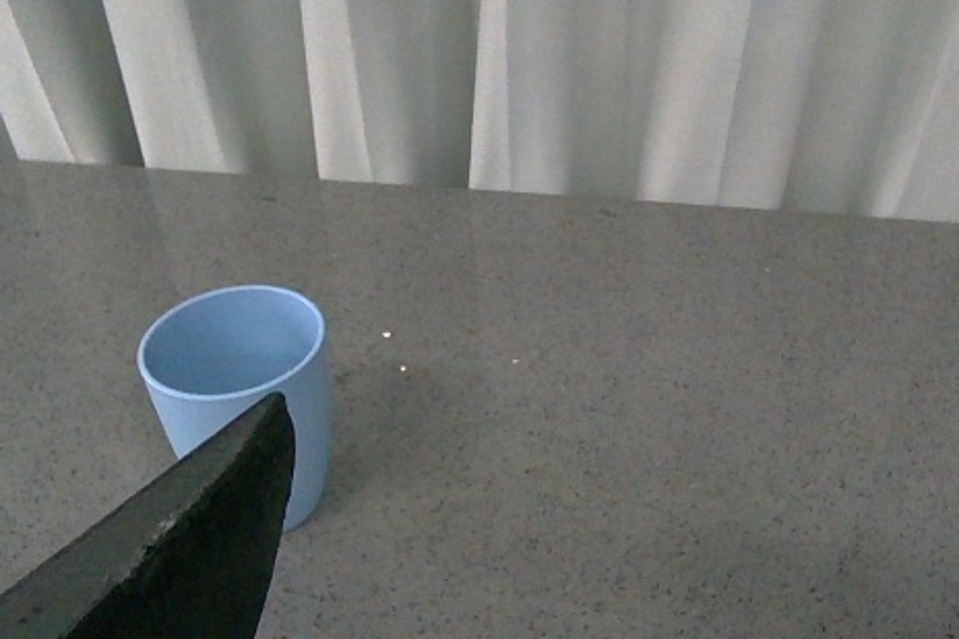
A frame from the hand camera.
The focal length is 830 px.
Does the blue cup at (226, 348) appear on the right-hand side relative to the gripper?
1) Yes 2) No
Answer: 2)
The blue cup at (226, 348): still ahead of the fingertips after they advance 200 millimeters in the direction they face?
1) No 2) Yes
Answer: 2)
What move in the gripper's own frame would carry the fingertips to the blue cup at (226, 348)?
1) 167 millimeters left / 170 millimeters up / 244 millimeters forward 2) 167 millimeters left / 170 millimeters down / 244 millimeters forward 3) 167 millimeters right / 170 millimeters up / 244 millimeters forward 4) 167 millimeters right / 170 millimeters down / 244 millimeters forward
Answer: 2)
